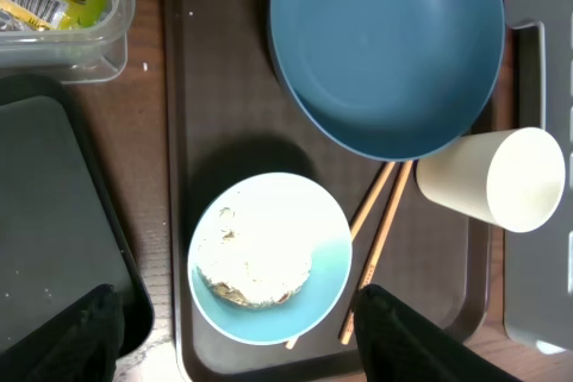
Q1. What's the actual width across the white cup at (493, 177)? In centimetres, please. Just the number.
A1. 7

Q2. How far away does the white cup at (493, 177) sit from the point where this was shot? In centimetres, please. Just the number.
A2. 27

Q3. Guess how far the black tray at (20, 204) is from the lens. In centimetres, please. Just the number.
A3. 26

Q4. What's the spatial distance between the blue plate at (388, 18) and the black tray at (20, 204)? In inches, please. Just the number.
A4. 13

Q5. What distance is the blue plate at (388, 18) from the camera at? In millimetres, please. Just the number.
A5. 329

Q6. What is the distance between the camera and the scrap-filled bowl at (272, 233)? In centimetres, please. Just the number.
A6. 30

